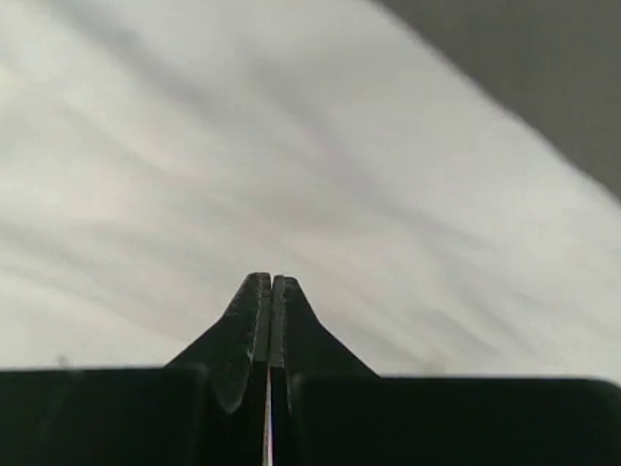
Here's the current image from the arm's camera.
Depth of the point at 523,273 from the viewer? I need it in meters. Its depth is about 0.29 m.
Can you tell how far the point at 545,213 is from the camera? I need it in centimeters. Around 29 cm.
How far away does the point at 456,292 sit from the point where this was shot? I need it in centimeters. Approximately 28 cm.
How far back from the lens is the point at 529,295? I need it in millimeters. 291 mm or so.
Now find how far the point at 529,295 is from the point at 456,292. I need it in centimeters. About 4 cm.
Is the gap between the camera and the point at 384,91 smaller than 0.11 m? no
